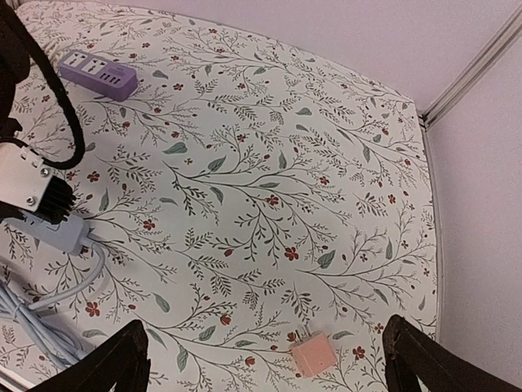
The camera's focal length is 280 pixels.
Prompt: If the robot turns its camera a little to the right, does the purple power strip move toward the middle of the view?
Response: No

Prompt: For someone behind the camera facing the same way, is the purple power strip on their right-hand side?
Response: No

